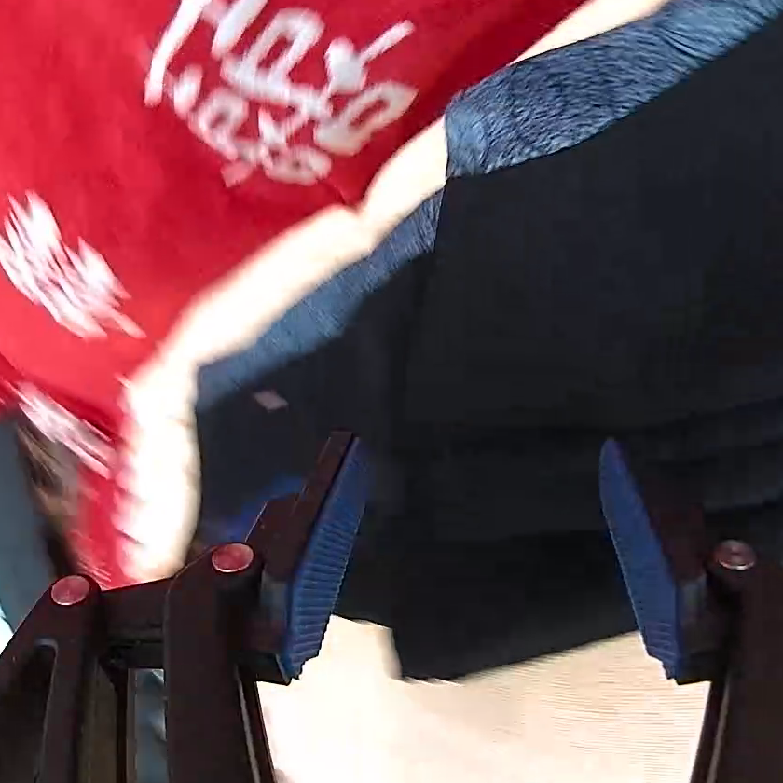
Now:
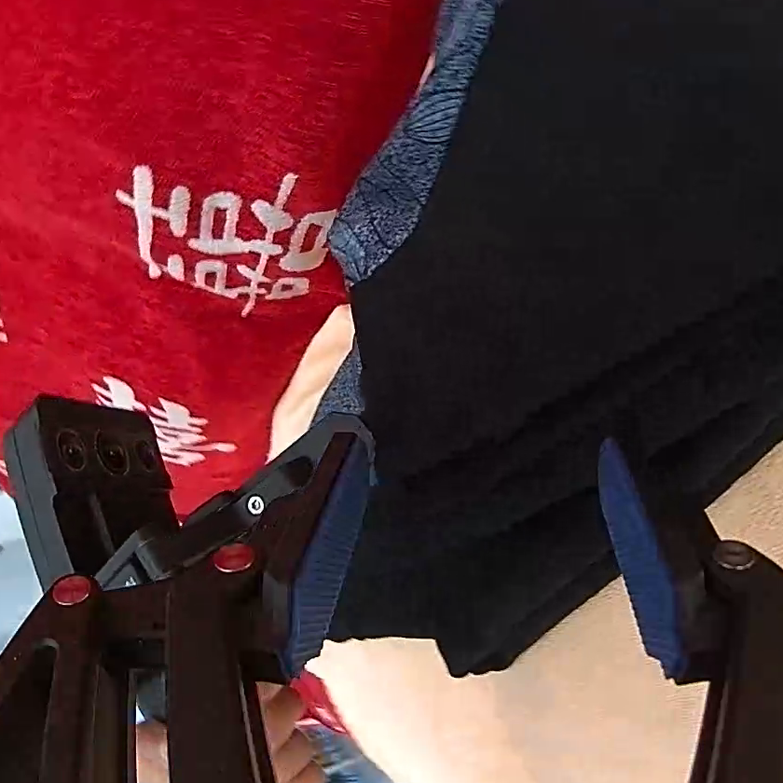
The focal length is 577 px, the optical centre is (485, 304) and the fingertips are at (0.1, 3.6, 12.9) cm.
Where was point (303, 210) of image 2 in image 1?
[386, 76]
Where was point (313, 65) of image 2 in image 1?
out of view
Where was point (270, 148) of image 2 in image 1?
out of view
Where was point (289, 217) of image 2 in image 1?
[363, 78]
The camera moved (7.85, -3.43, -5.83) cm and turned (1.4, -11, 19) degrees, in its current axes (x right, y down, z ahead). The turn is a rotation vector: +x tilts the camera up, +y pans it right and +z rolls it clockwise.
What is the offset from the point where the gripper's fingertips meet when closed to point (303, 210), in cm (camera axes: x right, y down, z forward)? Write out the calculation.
Same point in image 1: (386, 76)
Lens distortion: noticeable, but triangulation still works here
Corrected for the turn = (386, 76) rotated by (-1.4, 11, -19) degrees = (432, 123)
Shift in x = 432 - 303 = 129 px
Pixels from centre = 432 - 485 = -53 px
Depth = (focal length * move right - pixels from centre * move ahead) / shift = (577 * 7.85 - (-53) * (-5.83)) / 129 = (4529.45 - 308.99) / 129 = 4220.46 / 129 = 32.7 cm
Right of the camera ≈ -10.8 cm
Down from the camera ≈ -5.6 cm
From the fingertips = (right, down, depth) - fingertips = (-10.8, -5.6, 32.7) - (0.1, 3.6, 12.9) = (-10.9, -9.2, 19.8) cm
Would closing now pinch that exact spot? no
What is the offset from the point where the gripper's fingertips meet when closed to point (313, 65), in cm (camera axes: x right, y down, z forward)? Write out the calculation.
Same point in image 1: out of view, so can't triangulate
Depth by eye ≈ 24.5 cm
Right of the camera ≈ -8.1 cm
Down from the camera ≈ -11.2 cm
From the fingertips = (right, down, depth) - fingertips = (-8.1, -11.2, 24.5) - (0.1, 3.6, 12.9) = (-8.2, -14.8, 11.6) cm
Would closing now pinch that exact spot? no
